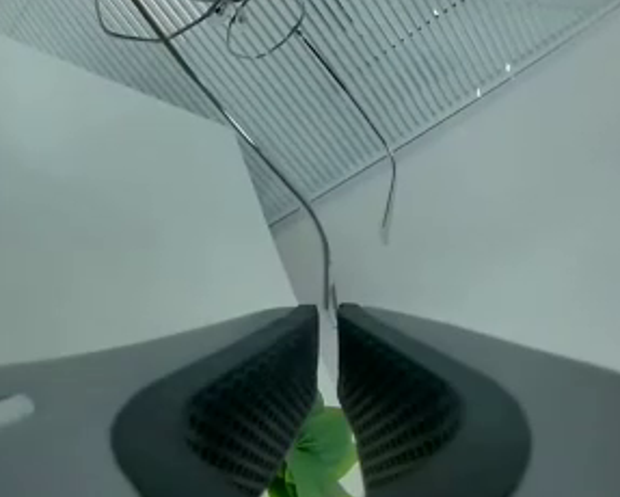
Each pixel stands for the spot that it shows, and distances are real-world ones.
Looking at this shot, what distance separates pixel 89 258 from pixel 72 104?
0.659 feet

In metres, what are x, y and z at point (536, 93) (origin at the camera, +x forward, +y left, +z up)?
(0.534, -0.478, 0.292)

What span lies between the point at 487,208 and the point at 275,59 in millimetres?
526

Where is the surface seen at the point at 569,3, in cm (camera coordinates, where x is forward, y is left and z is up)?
(42.8, -55.2, 46.8)

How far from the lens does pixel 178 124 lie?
0.513 meters

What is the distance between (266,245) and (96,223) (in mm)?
318

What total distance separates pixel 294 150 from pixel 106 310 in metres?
0.502

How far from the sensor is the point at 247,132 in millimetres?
676

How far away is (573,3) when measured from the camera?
0.427m

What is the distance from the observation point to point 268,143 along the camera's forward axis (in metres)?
0.692

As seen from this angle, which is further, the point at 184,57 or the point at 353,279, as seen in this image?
the point at 353,279

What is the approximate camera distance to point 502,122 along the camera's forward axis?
0.575 m

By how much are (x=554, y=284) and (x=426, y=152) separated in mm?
373

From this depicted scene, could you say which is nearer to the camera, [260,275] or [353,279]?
[260,275]

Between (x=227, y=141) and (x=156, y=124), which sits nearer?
(x=156, y=124)

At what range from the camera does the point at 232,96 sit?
61.7 centimetres

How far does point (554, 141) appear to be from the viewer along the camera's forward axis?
535mm

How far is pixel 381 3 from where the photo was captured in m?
0.479

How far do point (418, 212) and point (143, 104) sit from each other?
1.849 ft

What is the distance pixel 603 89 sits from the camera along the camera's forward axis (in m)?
0.470

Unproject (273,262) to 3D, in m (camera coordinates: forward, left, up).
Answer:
(0.612, 0.067, -0.027)
